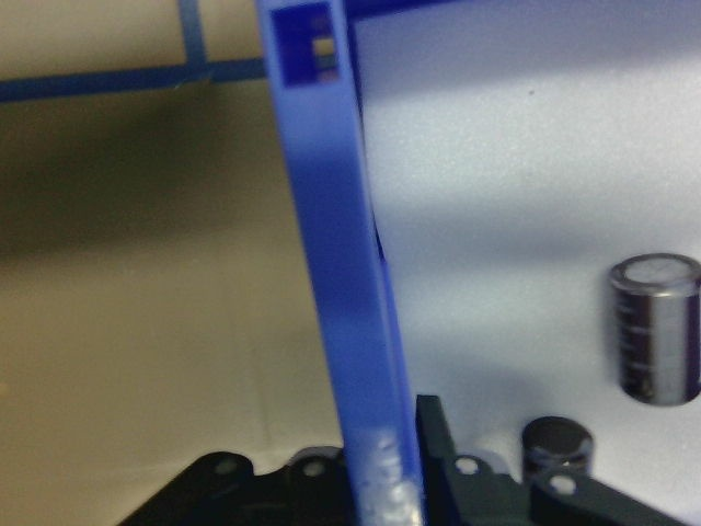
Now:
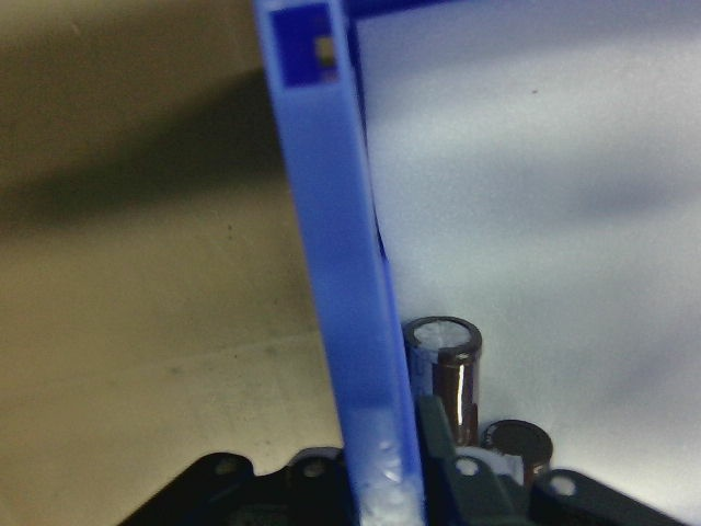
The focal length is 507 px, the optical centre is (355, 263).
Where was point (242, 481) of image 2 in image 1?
on the gripper
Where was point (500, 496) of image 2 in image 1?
on the gripper
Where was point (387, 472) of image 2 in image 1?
moved
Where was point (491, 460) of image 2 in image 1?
on the gripper
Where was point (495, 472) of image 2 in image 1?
on the gripper
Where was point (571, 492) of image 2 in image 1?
on the gripper
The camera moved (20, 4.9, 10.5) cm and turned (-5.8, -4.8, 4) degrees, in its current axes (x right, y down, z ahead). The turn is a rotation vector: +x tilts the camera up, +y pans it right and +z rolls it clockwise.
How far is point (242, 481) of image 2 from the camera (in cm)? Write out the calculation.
In image 1: it moves with the camera, so can't triangulate
Estimated depth ≈ 10.6 cm
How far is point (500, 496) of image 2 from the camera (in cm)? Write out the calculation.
In image 1: it moves with the camera, so can't triangulate
Estimated depth ≈ 9.9 cm
